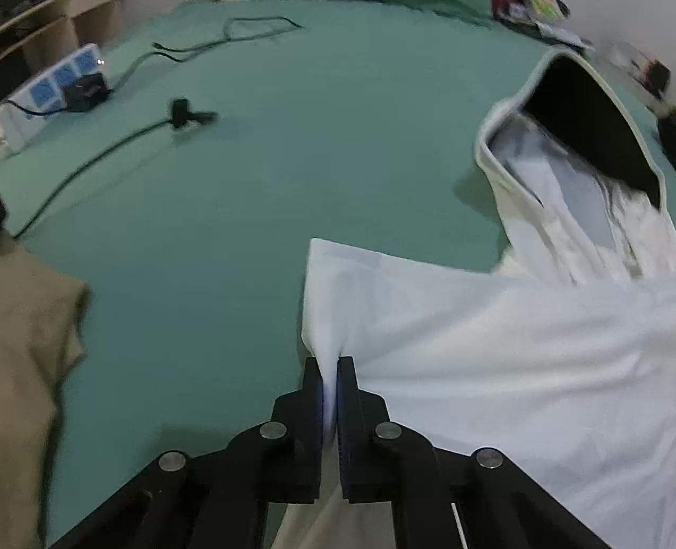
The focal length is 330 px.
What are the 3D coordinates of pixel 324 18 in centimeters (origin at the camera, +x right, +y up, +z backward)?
(-2.0, 49.3, -48.8)

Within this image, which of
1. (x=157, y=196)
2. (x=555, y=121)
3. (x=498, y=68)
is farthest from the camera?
(x=498, y=68)

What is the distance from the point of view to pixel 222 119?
0.807ft

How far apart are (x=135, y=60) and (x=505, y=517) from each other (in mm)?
634

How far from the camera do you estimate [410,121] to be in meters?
0.26

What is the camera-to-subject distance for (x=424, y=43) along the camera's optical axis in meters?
0.42

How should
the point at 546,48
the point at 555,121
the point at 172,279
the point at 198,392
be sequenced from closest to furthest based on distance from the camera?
the point at 198,392
the point at 172,279
the point at 555,121
the point at 546,48

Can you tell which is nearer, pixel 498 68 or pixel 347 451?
pixel 347 451

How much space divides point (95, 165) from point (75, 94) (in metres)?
0.18

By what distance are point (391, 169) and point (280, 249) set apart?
0.325 feet

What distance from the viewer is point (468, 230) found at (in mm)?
187

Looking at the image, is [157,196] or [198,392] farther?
[157,196]

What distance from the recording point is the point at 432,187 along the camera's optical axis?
8.12 inches

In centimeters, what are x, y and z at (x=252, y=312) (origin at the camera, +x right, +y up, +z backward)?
(-4.0, -1.8, -15.0)

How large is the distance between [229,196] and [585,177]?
0.30 metres

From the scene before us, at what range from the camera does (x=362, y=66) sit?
32.6 centimetres

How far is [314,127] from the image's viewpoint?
0.24 m

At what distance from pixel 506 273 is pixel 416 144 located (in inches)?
5.13

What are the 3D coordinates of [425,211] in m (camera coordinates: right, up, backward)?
(0.053, 0.038, -0.193)

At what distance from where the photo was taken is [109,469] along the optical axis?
0.10 meters

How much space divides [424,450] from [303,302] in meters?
0.10

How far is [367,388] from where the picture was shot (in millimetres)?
120
